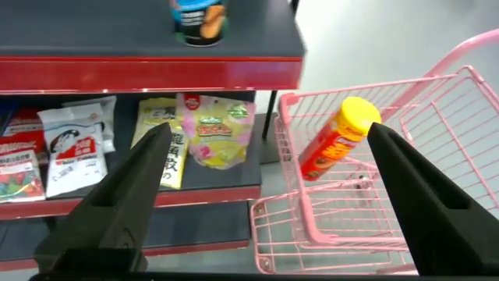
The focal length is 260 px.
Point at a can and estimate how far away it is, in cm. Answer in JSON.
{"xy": [344, 132], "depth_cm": 42.7}
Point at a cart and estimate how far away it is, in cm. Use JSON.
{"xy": [331, 218], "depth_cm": 115.0}
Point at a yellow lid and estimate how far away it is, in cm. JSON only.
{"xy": [359, 112], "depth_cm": 41.6}
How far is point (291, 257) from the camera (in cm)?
102.2
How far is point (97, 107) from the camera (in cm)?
66.9
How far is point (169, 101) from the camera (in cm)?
75.0
